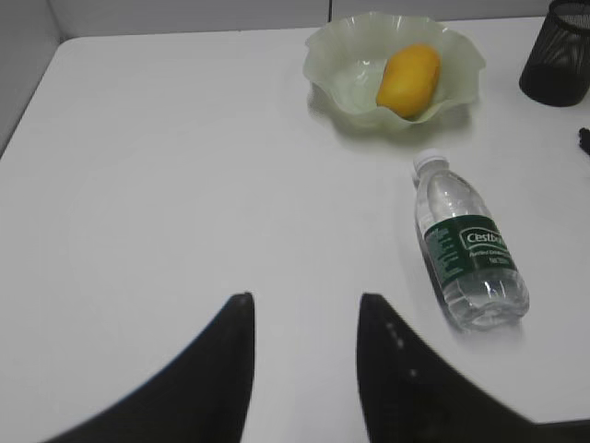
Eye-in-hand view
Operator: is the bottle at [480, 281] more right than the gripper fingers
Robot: Yes
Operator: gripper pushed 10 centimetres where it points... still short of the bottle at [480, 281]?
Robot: Yes
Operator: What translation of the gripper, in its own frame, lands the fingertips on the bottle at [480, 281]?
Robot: Right by 13.4 centimetres, then down by 9.8 centimetres, then forward by 19.8 centimetres
